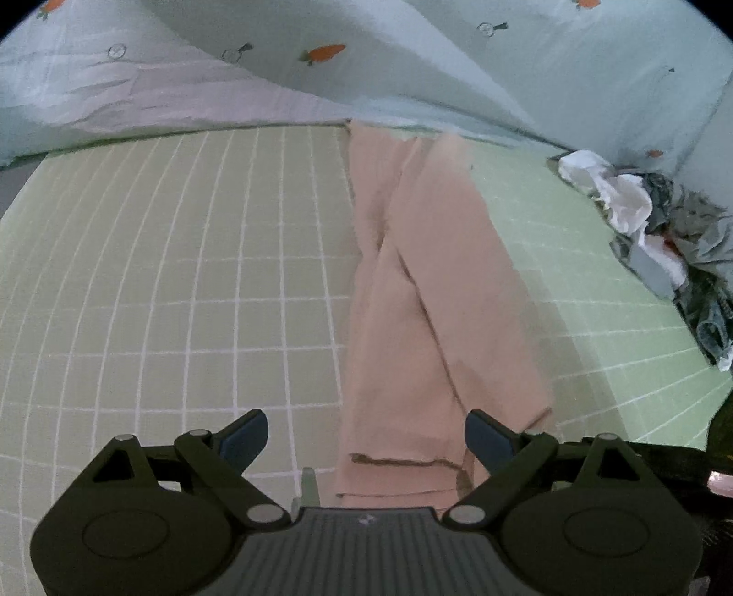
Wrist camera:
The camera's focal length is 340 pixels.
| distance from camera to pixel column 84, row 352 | 8.1 inches. |
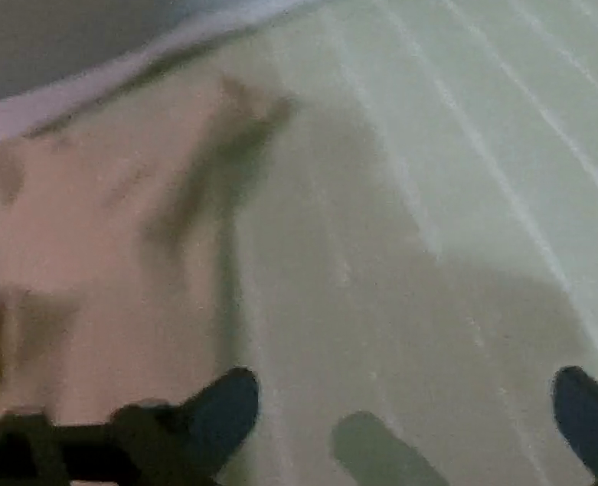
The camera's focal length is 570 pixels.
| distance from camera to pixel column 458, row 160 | 9.2 inches. |
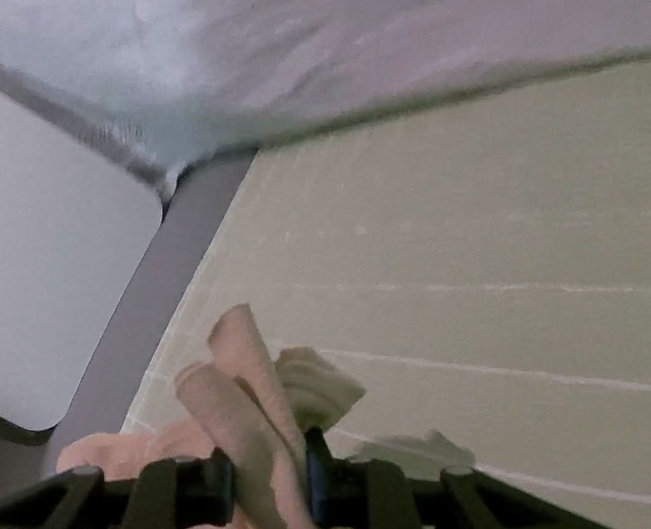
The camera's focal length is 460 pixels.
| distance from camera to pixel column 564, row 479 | 5.8 inches. |
